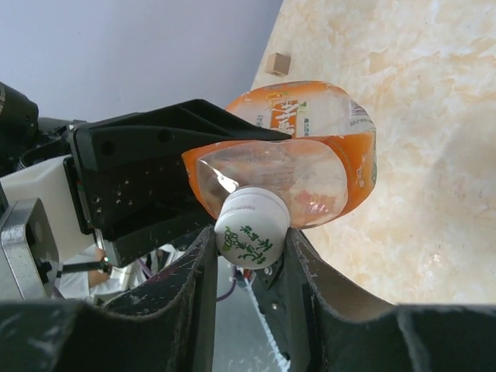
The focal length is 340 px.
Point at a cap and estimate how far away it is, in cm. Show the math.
Position in the image: (252, 224)
Endpoints: (241, 266), (262, 188)
Apparent size = √((262 − 241)² + (266 − 188)²) = 81 px
Real size ≈ 3.5 cm
Distance from the camera = focal length × real size / apparent size = 340 × 3.5 / 81 = 14.7 cm
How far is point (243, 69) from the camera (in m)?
0.74
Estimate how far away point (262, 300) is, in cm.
54.0
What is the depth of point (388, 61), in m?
0.39
